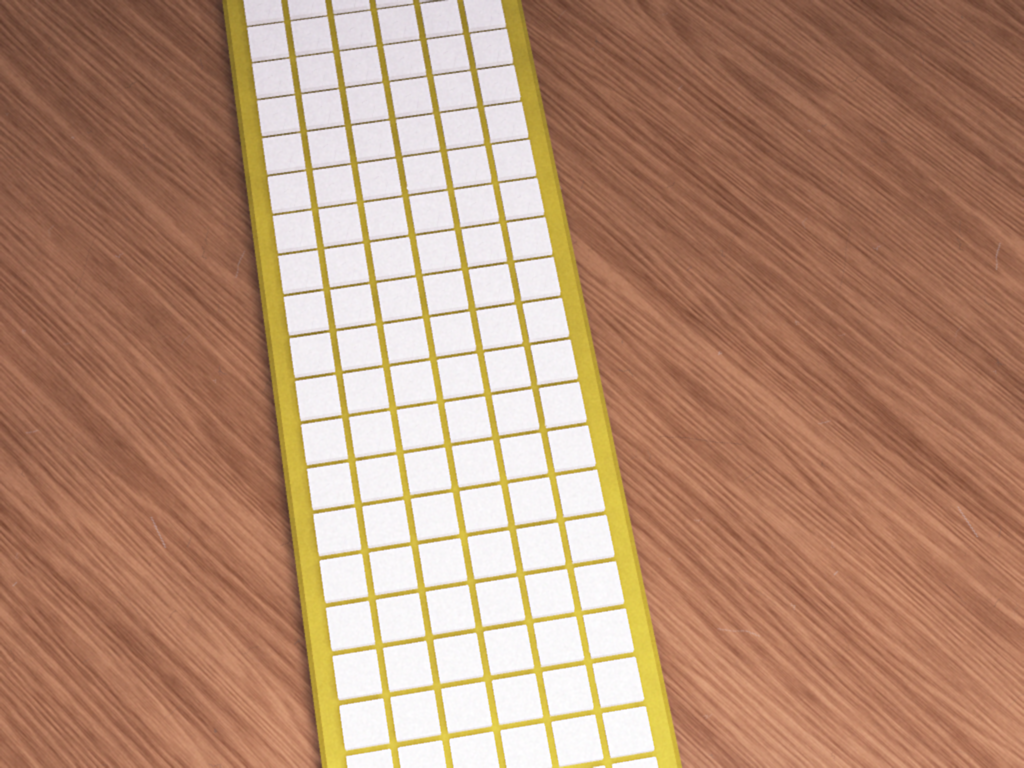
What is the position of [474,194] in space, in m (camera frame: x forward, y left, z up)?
(0.768, 0.016, 0.079)

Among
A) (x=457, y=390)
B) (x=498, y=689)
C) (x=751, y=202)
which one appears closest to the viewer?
(x=498, y=689)

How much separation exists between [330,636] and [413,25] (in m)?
0.276

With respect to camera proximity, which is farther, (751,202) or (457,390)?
(751,202)

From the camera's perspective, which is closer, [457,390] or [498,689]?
[498,689]

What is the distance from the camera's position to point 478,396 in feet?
2.408

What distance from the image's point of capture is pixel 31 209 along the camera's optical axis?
0.782 m

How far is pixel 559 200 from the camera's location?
771 mm

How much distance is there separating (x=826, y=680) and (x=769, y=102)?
259 millimetres

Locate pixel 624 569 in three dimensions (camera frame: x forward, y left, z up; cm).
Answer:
(70.5, -4.3, -7.1)

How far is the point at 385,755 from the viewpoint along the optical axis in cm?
67.2

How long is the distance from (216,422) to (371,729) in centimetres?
14.7

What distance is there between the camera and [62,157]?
0.793m

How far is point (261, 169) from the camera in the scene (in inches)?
30.53

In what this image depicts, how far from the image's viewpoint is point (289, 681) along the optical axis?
700 mm

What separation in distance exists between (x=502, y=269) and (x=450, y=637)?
15.7 cm

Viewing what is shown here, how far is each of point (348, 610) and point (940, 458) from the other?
24.5 centimetres

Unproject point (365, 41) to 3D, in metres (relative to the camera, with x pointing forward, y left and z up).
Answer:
(0.799, 0.063, 0.148)

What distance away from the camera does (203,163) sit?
793mm

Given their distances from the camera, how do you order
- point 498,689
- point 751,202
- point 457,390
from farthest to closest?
point 751,202 > point 457,390 > point 498,689

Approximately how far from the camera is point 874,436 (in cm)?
74.4

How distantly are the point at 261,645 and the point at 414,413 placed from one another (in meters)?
0.108

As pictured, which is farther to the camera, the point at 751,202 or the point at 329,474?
the point at 751,202
